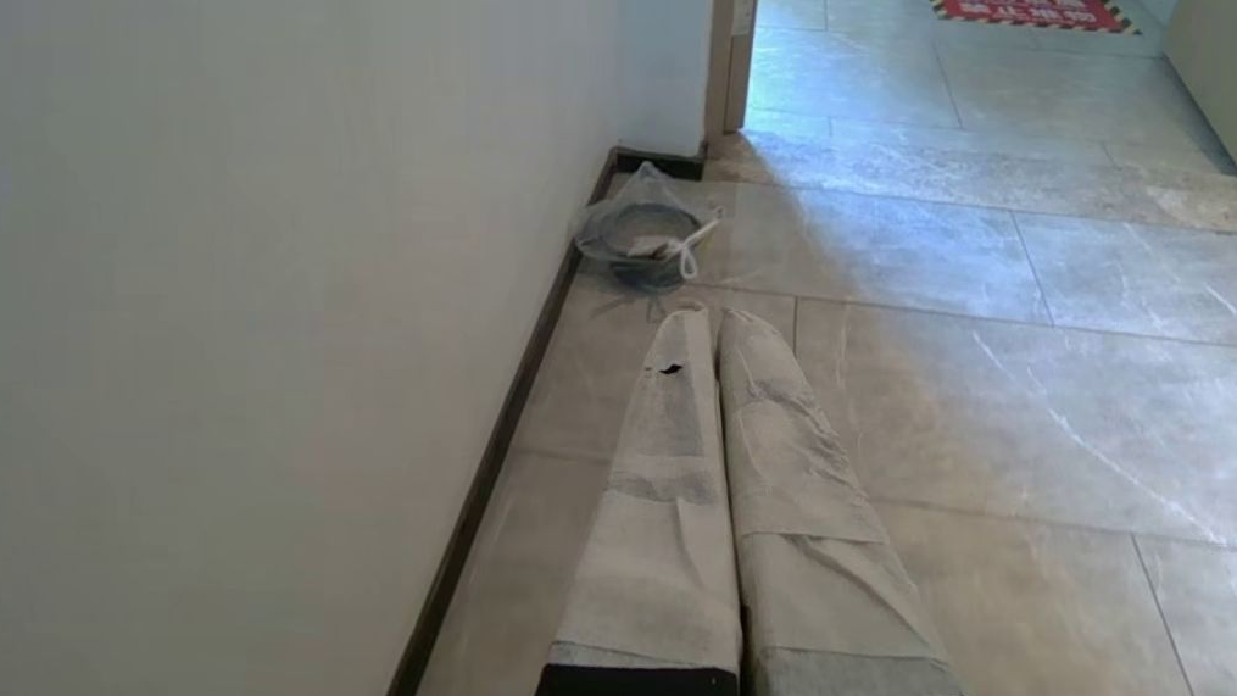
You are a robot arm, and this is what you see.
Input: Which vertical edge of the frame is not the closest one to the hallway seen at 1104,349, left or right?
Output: left
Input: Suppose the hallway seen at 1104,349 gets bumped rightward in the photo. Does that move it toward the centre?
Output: no
